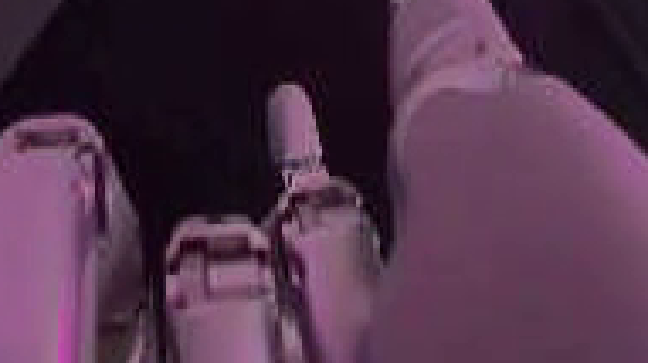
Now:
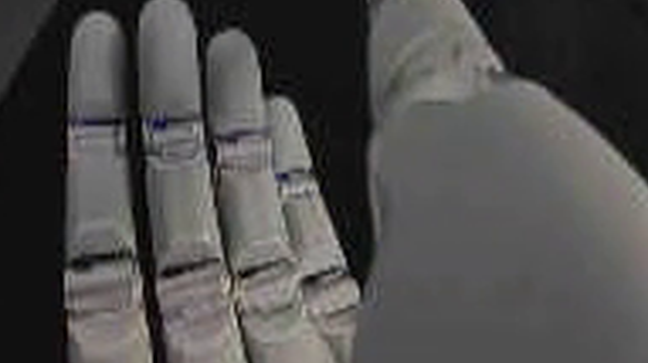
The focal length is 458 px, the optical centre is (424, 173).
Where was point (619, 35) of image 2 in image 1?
[608, 98]
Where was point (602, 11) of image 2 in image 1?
[593, 73]
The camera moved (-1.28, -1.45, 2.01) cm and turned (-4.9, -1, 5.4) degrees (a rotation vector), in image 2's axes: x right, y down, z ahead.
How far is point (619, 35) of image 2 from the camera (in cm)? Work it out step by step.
In image 1: (608, 98)
Lens distortion: too large to triangulate
Estimated depth ~ 91.4 cm
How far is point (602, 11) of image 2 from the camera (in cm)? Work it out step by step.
In image 1: (593, 73)
Lens distortion: too large to triangulate
Estimated depth ~ 90.7 cm
